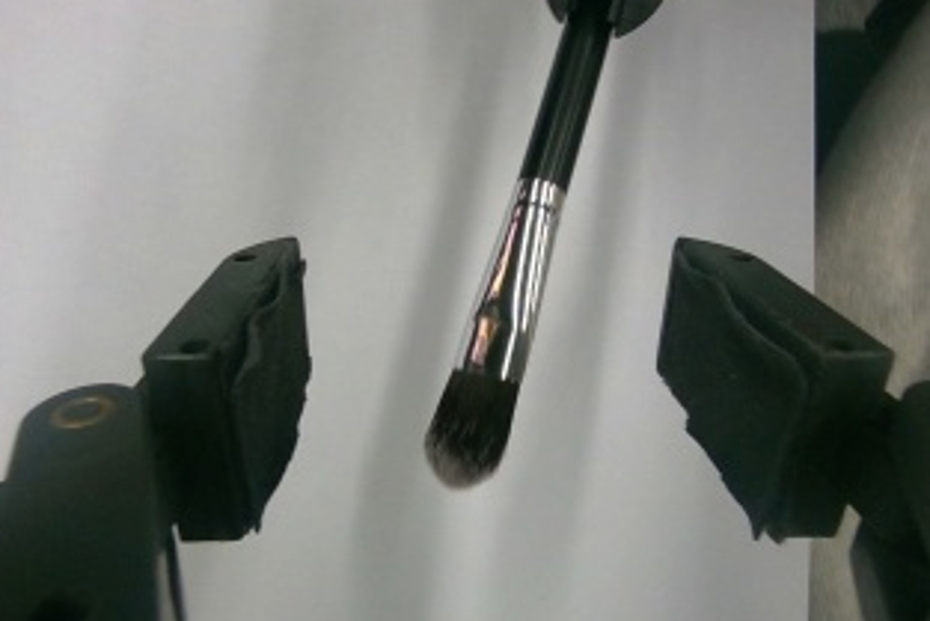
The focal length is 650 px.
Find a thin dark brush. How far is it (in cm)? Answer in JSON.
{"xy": [467, 441], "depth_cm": 11.9}
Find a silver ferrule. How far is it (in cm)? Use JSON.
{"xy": [497, 340], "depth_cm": 12.7}
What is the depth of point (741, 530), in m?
0.195
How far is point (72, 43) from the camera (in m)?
0.219
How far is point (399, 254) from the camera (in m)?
0.209
